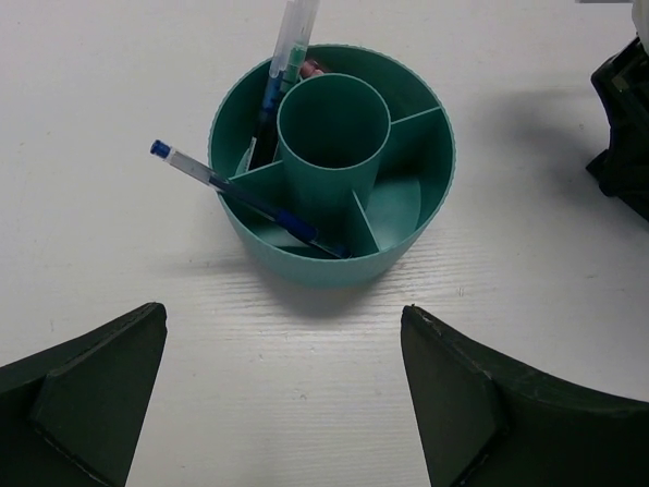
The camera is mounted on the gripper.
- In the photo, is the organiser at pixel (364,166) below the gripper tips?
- Nope.
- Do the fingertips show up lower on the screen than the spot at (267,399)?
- Nope.
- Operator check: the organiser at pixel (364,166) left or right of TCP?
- Right.
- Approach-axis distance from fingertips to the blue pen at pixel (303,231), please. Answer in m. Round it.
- 0.11 m.
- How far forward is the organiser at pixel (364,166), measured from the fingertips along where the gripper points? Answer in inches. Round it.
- 4 in.
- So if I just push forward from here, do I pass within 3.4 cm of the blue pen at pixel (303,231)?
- Nope.
